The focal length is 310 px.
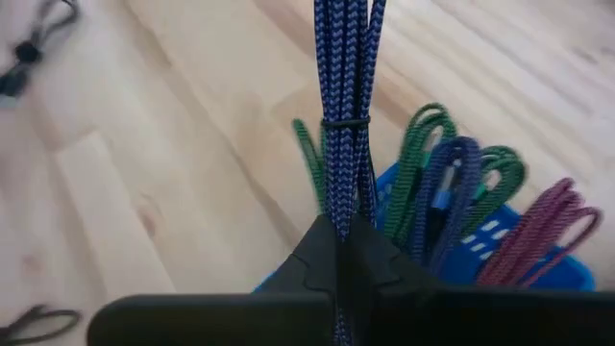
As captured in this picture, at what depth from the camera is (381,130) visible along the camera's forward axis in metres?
0.258

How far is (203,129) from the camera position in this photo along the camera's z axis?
10.86 inches

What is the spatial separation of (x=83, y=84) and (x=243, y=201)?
22.0 cm

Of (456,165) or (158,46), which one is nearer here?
(456,165)

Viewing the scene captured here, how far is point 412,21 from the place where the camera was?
0.997 ft

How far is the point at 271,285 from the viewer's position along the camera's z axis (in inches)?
2.37

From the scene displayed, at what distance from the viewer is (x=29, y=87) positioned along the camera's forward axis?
1.043 feet

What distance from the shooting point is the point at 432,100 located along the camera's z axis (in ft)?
0.870

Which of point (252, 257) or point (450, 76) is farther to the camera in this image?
point (450, 76)

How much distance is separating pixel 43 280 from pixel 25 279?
1.5 cm

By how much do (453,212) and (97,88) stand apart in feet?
1.105

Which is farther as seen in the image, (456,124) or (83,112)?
(83,112)

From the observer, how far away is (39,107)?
0.306m

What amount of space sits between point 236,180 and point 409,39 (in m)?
0.208

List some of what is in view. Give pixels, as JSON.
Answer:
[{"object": "thin tie", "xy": [343, 122]}]

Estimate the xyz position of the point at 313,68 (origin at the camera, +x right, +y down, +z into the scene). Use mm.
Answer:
(8, -99, 291)

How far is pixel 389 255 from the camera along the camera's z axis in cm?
7.4

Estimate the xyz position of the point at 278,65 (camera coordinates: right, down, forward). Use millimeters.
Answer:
(-25, -104, 297)
